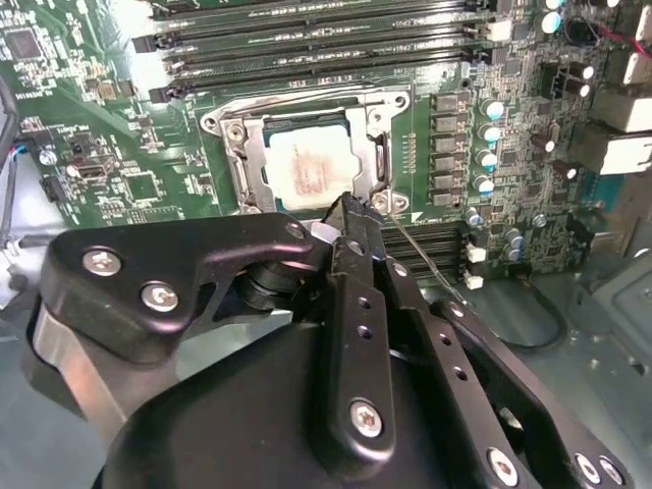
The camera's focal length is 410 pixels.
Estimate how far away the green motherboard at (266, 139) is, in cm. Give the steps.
True span ~ 27.7 cm
Edge pixels: (20, 139), (569, 139)
Span in pixels = 569 - 20 = 549 px
Distance = focal length * true span / span in pixels = 410 * 27.7 / 549 = 20.7 cm
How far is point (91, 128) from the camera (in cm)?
20.0
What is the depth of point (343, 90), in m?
0.192
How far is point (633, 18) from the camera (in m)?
0.171
